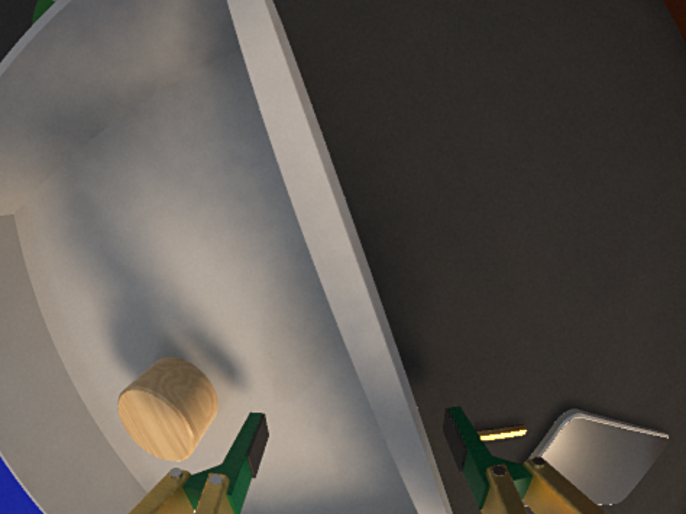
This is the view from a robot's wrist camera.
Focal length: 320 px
<question>fingertips—the bin near [200, 278] distance in cm? Digits only.</question>
<answer>9.1</answer>
<question>For a straight-on approach to the driver bit near [502, 432], what lateral and vertical repositioning does the gripper need first in cm? Digits only. Use signs: + is right and down.</question>
<answer>[7.8, 2.4]</answer>
<question>Where does the spot at [437, 7] sit laterally compared with the fingertips in cm? Digits only. Use signs: + is right.</question>
<answer>3.8</answer>
<question>Figure out whether the cylinder near [168, 409] lies left or right of the hand.</question>
<answer>left</answer>
